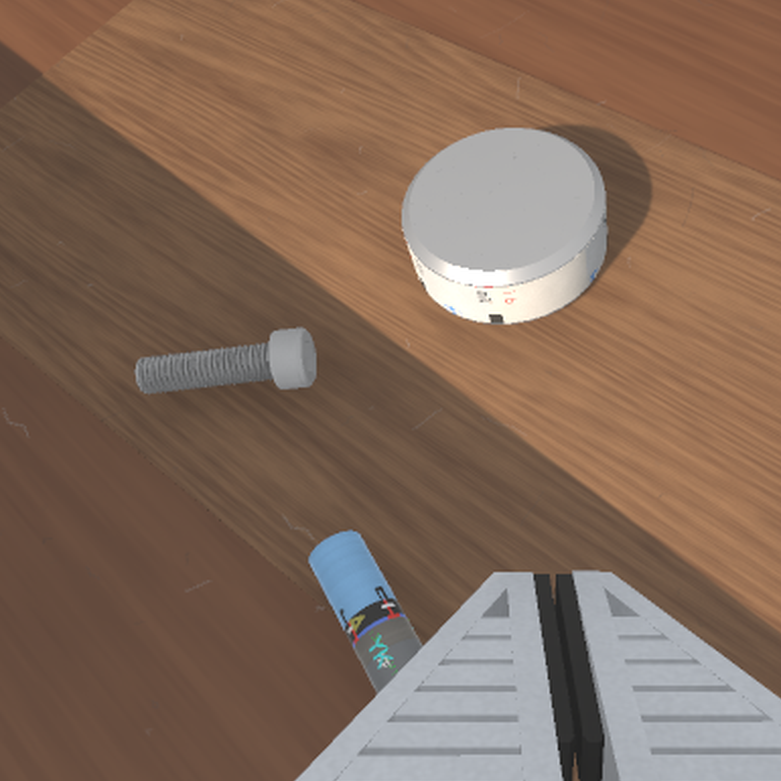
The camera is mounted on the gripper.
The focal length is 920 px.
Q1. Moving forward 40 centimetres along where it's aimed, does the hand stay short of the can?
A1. No.

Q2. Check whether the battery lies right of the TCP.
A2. No.

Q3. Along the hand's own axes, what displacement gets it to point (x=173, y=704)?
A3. Left: 12 centimetres; down: 16 centimetres; forward: 17 centimetres.

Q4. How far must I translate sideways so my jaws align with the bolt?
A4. Left: 11 centimetres.

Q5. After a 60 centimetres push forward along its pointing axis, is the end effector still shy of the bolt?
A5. No.

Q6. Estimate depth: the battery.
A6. 32 centimetres.

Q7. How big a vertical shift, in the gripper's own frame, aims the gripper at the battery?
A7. Down: 12 centimetres.

